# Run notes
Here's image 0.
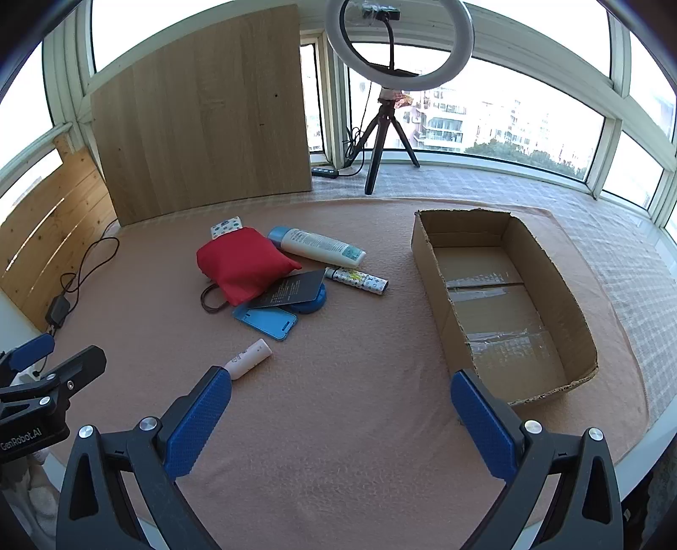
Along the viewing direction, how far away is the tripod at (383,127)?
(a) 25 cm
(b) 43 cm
b
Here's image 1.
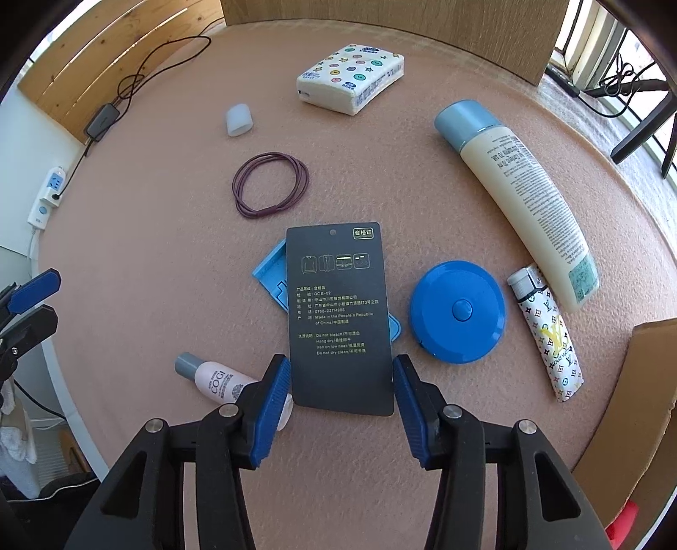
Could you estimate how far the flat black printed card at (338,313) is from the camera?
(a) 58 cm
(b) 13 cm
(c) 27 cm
b
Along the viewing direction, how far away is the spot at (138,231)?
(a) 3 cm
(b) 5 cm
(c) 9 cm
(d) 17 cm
d
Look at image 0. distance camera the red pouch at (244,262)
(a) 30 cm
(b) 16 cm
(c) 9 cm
a
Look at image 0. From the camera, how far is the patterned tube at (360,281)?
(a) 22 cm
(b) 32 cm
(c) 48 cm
b
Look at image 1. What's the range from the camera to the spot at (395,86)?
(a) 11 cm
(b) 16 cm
b
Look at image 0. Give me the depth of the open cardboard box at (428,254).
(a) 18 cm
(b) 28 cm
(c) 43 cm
b
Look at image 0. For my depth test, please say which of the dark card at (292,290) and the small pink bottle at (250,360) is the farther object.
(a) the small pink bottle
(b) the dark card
b
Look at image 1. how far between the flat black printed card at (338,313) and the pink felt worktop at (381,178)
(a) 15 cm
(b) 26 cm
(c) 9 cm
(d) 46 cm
c
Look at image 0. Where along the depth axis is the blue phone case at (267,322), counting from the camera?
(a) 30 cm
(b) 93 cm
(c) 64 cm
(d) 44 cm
a
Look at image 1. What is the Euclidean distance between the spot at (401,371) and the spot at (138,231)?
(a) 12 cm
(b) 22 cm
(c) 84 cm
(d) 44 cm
b
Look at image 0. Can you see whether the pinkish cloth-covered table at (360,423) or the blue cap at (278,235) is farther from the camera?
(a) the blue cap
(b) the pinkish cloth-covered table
a
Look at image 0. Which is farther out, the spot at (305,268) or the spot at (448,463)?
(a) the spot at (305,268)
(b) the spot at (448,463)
a
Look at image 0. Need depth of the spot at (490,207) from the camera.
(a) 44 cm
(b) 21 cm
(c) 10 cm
a
